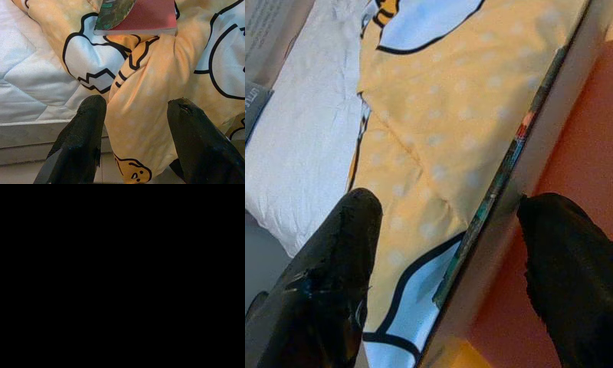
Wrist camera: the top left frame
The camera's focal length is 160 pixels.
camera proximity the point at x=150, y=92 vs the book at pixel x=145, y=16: The point at x=150, y=92
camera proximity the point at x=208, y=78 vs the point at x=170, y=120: The point at x=170, y=120
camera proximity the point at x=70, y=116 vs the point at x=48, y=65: The point at x=48, y=65
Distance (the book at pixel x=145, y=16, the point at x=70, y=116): 0.240 m
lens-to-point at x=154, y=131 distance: 0.270 m
